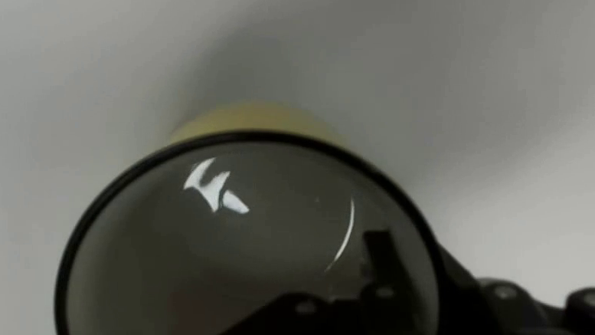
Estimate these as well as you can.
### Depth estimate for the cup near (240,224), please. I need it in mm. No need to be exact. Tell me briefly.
Approximately 208 millimeters.

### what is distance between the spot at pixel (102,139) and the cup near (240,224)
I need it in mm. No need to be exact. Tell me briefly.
Somewhere around 60 millimeters.

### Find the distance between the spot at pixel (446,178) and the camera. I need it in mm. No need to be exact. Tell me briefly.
Approximately 221 millimeters.

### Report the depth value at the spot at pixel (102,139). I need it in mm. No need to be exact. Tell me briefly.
Depth: 211 millimeters.

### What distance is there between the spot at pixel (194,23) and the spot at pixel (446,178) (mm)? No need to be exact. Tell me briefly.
Best guess: 112 millimeters.

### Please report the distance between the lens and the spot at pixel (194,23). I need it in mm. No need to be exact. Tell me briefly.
I'd estimate 207 millimeters.

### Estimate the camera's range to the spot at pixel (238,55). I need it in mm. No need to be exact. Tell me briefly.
It's roughly 210 millimeters from the lens.

